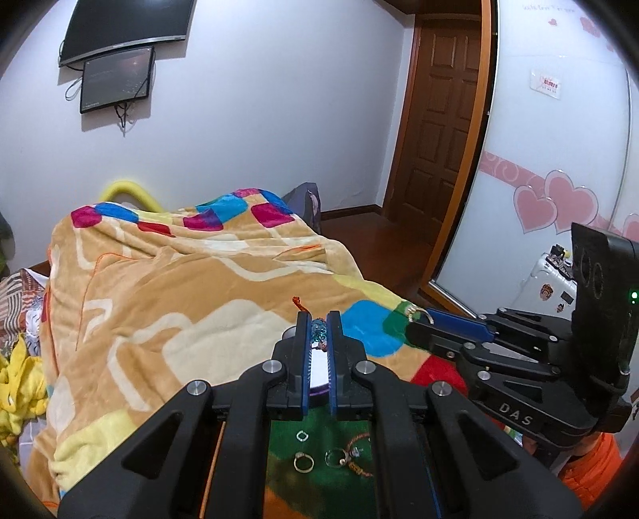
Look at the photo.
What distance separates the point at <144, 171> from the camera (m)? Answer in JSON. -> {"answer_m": 1.01}
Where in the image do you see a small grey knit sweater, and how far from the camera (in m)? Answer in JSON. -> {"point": null, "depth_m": null}
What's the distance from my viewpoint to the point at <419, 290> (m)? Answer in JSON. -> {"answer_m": 1.33}
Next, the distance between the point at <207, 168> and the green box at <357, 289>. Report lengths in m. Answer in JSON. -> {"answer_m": null}
